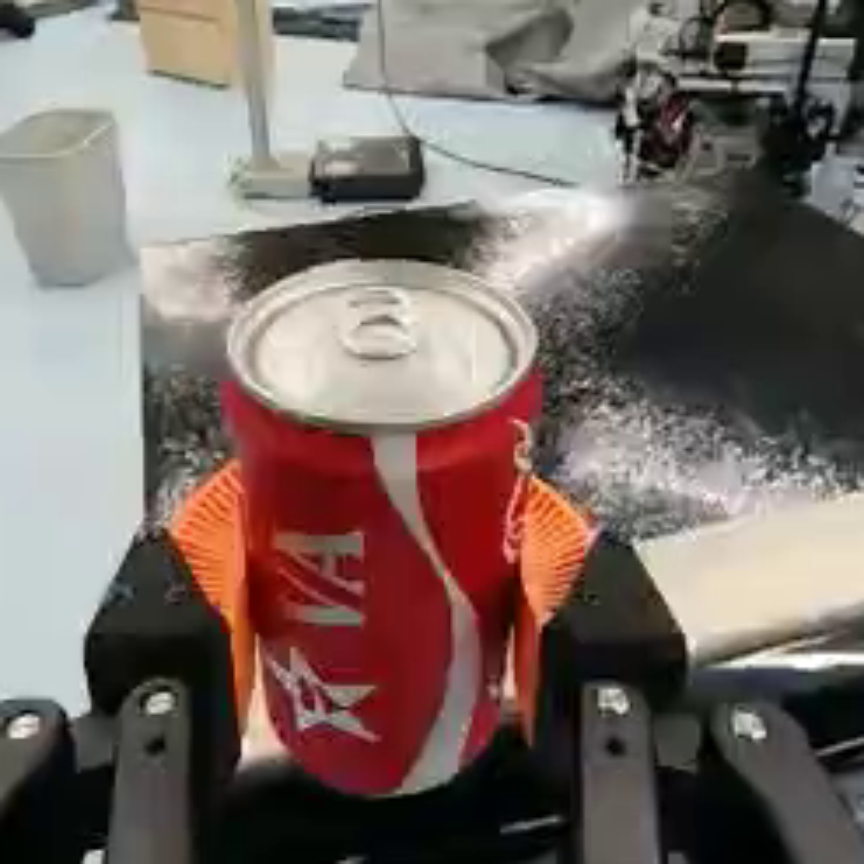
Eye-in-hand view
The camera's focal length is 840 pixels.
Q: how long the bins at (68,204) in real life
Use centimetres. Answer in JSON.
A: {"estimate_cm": 46.5}
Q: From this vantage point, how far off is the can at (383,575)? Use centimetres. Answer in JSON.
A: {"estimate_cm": 14.4}
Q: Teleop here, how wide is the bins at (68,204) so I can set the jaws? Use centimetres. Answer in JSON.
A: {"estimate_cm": 28.3}
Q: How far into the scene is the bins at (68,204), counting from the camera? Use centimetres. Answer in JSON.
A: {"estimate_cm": 207.6}
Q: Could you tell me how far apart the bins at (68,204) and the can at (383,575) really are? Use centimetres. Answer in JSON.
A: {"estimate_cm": 213.7}
